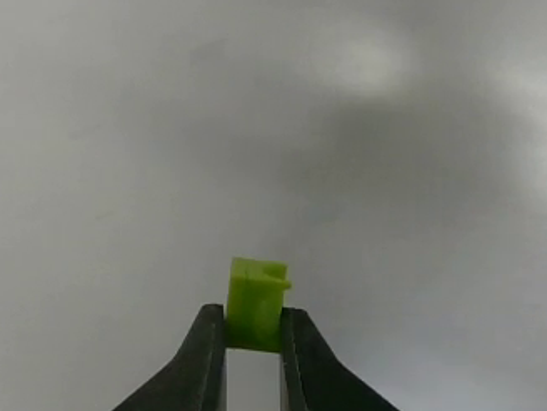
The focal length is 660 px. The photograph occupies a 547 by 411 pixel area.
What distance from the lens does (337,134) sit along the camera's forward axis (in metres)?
0.18

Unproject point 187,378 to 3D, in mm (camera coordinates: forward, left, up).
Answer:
(100, 13, -27)

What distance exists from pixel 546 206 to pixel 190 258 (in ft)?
0.34

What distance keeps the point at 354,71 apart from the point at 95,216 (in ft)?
0.30

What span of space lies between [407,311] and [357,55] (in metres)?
0.07

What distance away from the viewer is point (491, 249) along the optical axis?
0.18m

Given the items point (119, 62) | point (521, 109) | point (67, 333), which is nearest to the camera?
point (521, 109)

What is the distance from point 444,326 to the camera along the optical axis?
7.37 inches

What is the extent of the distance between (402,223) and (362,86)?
3.9 cm

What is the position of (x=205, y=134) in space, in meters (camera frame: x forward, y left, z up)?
(0.190, 0.020, 0.020)

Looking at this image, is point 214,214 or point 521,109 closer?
point 521,109

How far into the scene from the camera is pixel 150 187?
0.20 meters

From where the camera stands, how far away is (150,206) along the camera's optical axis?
0.20m

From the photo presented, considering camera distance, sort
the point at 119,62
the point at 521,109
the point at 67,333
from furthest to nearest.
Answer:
1. the point at 67,333
2. the point at 119,62
3. the point at 521,109

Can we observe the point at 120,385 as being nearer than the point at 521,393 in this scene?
No

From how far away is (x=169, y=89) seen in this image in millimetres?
190

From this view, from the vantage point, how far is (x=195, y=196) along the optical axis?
195 millimetres

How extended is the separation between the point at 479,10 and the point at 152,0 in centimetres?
8.8

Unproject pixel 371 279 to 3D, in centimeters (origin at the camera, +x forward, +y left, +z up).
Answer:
(18.9, -2.8, -2.1)

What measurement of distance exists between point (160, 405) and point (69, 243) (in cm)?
12.9

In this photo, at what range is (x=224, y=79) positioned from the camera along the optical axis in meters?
0.19

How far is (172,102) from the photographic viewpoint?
19.1 cm

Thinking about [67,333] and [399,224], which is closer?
[399,224]
